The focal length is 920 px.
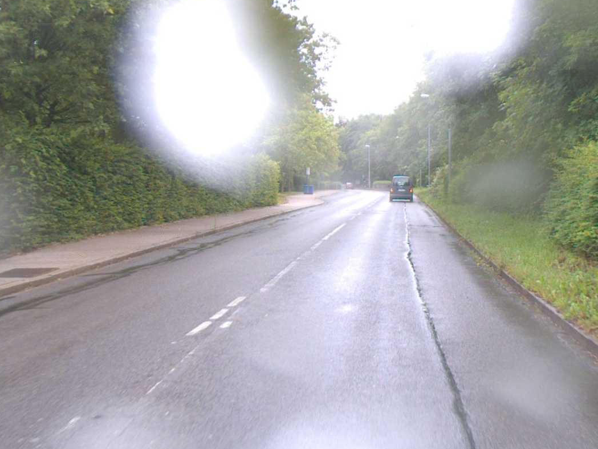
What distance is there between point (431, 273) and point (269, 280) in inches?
106

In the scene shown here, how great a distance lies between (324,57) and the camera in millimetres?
41106

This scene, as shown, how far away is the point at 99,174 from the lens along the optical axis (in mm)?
23506

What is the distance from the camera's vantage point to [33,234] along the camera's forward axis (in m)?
19.6

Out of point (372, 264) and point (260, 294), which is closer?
point (260, 294)

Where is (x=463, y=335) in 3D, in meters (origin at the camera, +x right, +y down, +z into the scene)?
(1.62, 1.05, 9.03)

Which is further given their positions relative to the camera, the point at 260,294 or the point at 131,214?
the point at 131,214

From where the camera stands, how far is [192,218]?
33.2m

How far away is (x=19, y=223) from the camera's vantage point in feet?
63.0

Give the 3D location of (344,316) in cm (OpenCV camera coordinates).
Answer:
(51, 97, 1027)

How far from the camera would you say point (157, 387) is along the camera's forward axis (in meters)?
6.81

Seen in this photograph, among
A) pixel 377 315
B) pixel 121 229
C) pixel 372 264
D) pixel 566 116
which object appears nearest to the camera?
pixel 377 315

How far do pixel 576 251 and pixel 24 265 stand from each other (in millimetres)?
9724

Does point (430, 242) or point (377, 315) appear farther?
point (430, 242)

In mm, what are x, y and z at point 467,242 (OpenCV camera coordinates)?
(3862, 413, 20977)

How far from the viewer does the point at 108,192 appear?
79.7 ft

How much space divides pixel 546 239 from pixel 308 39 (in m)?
27.3

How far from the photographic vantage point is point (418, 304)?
11165 mm

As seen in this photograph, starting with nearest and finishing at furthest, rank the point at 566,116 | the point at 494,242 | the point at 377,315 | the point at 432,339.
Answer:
the point at 432,339 → the point at 377,315 → the point at 494,242 → the point at 566,116

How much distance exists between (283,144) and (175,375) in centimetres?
7166

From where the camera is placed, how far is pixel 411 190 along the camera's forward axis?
6719 centimetres

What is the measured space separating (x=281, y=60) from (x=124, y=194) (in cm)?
1520

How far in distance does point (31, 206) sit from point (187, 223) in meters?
10.7
